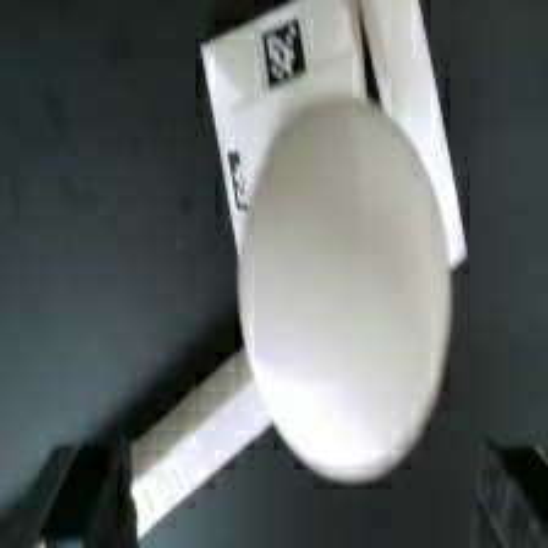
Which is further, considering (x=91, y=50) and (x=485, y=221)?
(x=485, y=221)

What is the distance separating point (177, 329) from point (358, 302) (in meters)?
0.174

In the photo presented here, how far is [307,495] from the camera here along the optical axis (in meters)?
0.285

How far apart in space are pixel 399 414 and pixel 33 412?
24.9 cm

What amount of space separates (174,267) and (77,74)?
8.2cm

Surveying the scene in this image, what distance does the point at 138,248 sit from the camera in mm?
239

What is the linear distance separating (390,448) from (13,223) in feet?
0.755

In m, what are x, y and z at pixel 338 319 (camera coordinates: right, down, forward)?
(0.016, 0.007, 0.102)

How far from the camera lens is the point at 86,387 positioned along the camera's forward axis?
25.6 cm

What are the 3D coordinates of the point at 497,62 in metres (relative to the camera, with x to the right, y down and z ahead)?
(0.132, -0.070, 0.232)

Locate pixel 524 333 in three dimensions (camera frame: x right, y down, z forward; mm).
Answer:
(171, 25, 269)

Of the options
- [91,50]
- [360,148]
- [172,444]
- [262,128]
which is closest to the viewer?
[360,148]

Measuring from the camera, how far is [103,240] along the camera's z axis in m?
0.237

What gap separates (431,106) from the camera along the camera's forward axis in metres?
0.203

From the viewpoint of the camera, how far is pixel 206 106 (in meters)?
0.226

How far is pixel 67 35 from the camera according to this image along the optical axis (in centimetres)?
21.3

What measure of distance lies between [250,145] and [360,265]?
0.082 meters

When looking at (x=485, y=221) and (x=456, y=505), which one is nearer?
(x=485, y=221)

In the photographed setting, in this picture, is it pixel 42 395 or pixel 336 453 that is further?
pixel 42 395

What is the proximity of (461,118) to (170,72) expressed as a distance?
175 mm

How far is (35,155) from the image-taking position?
0.225 meters

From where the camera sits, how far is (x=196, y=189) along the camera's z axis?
23.5 cm

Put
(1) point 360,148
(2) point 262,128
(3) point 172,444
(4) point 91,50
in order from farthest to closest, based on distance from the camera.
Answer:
(3) point 172,444, (4) point 91,50, (2) point 262,128, (1) point 360,148
